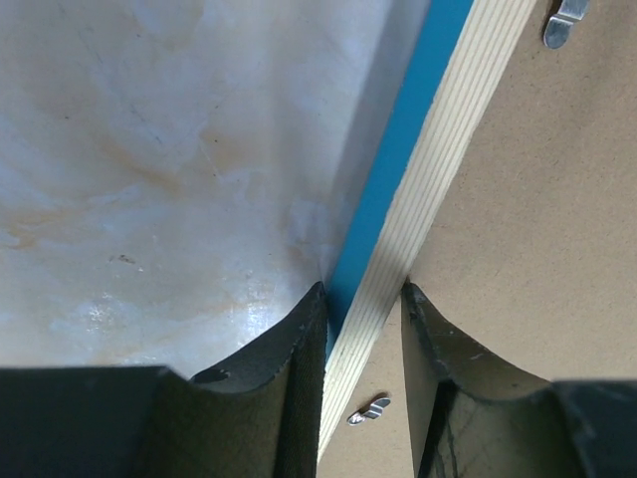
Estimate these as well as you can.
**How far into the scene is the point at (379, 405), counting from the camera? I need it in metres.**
about 0.186 m

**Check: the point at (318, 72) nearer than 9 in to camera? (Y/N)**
Y

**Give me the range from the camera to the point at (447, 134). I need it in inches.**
about 4.4 in

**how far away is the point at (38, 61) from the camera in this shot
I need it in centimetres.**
about 10.0 cm

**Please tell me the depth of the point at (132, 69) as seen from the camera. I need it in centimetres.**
about 10.3 cm

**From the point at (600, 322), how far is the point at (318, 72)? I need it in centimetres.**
about 17.1 cm

